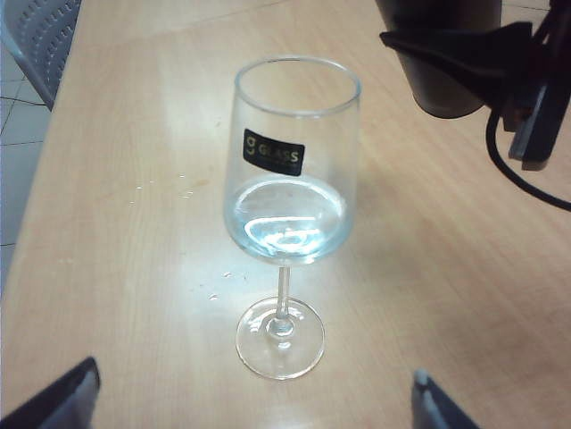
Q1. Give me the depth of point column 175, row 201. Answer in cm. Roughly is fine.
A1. 45 centimeters from the camera.

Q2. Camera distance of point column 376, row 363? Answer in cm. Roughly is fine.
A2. About 32 centimeters.

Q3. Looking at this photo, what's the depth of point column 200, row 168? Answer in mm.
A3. Approximately 492 millimeters.

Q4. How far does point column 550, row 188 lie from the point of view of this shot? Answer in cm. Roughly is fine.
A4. That's 50 centimeters.

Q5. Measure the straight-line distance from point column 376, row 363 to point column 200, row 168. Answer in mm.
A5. It's about 302 millimeters.

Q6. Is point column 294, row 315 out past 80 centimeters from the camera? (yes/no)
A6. No.

